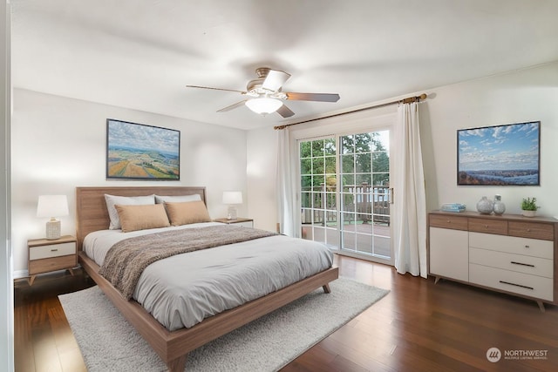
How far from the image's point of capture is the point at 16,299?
2.81 meters

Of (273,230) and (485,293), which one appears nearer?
(485,293)

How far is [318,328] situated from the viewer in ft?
7.40

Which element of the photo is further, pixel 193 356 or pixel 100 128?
pixel 100 128

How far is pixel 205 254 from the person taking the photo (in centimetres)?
246

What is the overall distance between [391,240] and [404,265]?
1.36ft

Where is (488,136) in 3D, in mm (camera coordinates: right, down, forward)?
(2452, -581, 3113)

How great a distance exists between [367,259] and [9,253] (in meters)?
4.17

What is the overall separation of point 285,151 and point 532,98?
135 inches

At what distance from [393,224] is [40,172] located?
15.9 feet

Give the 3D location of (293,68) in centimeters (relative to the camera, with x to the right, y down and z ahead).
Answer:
(15, -125, 282)

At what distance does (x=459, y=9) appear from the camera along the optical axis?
74.6 inches

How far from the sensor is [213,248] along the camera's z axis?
8.88 feet

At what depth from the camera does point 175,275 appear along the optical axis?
1964mm

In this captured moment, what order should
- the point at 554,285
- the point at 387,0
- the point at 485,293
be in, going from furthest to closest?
the point at 485,293 > the point at 554,285 > the point at 387,0

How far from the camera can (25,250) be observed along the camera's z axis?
334 centimetres

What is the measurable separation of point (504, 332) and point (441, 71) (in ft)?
8.52

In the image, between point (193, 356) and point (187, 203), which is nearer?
point (193, 356)

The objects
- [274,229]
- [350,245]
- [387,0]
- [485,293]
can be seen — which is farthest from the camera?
[274,229]

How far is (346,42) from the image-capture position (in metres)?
2.30

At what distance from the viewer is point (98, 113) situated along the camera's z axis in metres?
3.91

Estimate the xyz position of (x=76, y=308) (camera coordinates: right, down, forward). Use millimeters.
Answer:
(-1990, 1207, 2613)

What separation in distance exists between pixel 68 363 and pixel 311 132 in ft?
14.1
